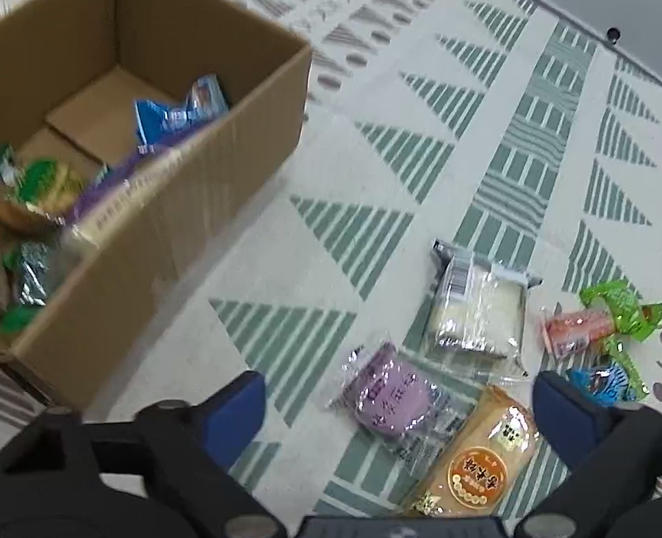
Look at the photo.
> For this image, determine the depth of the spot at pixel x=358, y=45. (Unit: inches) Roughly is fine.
About 16 inches
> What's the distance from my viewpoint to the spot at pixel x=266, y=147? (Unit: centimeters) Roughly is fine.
About 25 centimeters
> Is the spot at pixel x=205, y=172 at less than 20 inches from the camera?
Yes
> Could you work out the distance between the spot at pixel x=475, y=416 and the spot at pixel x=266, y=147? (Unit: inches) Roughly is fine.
About 7 inches
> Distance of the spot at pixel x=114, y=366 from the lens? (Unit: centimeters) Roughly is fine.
About 21 centimeters
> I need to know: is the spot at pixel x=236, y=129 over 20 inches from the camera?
No
